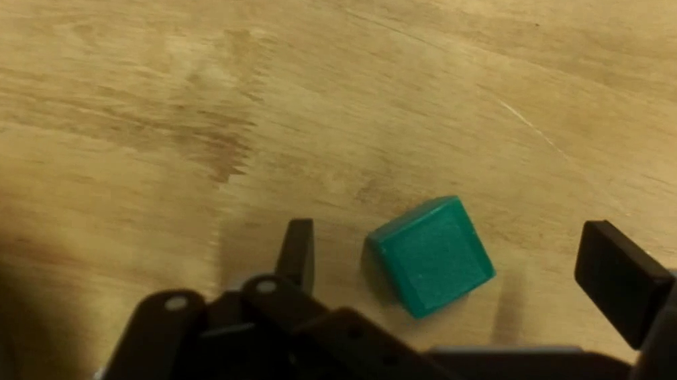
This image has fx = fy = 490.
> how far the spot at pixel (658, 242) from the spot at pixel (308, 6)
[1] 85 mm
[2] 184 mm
[2]
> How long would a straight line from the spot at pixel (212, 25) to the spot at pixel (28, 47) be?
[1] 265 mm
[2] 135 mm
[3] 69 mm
[3]
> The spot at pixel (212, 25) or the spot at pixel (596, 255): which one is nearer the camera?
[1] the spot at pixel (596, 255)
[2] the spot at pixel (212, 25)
[1]
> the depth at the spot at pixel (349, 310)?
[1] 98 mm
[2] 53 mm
[1]
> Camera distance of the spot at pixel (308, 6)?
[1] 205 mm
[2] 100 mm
[1]
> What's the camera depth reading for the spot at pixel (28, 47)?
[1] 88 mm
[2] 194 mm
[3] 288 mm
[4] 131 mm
[2]
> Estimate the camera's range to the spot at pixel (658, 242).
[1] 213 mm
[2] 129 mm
[1]
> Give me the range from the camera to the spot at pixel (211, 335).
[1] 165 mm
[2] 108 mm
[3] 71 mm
[2]
